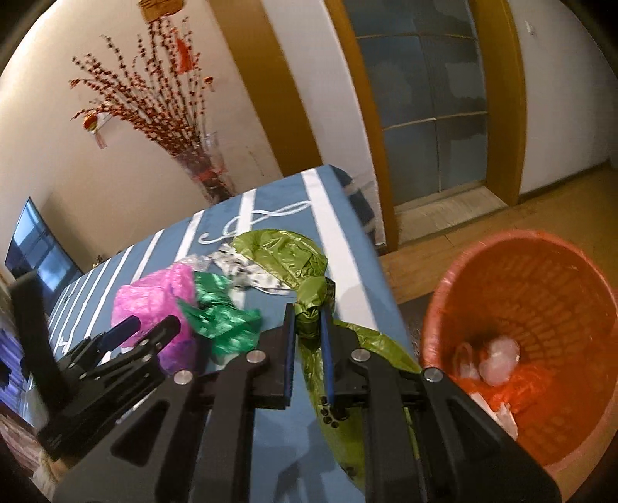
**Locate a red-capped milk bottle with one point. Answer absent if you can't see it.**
absent

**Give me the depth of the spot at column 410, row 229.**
About 1302 mm

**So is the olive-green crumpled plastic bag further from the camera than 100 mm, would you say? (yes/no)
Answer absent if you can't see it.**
Yes

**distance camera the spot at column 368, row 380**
About 64 mm

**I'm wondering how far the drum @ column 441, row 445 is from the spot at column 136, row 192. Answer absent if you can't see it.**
absent

